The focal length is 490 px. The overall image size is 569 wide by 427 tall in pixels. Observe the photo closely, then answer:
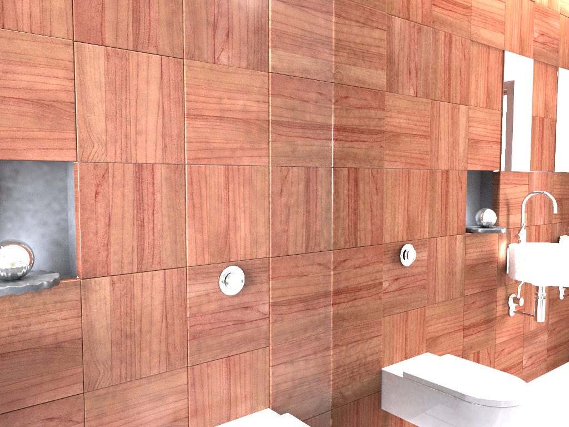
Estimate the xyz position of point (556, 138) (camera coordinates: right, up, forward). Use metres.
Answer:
(0.68, 0.19, 1.24)

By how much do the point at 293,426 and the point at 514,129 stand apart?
43.7 inches

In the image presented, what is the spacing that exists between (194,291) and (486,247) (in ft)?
2.90

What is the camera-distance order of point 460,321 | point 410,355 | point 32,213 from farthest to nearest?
point 410,355 → point 460,321 → point 32,213

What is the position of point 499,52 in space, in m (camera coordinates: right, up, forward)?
(0.59, 0.44, 1.34)

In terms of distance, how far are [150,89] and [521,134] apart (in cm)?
104

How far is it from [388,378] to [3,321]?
3.95ft

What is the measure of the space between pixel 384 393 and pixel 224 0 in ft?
4.66

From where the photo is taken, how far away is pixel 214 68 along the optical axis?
1553mm

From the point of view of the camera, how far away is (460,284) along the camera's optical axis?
4.81ft

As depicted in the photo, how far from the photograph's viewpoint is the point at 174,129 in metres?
1.49

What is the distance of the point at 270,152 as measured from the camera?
170 cm

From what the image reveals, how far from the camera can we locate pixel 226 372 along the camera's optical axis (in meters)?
1.64

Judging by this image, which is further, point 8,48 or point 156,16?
point 156,16

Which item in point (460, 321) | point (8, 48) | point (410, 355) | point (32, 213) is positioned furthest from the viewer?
point (410, 355)

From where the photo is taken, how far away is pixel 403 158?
162 cm

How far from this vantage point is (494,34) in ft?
4.44

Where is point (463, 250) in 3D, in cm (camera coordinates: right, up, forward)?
(53, -11, 146)

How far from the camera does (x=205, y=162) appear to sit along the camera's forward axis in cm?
155

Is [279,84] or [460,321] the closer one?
[460,321]

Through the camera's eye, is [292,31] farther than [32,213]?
Yes

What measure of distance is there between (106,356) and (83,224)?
379 mm

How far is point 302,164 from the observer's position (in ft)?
5.86
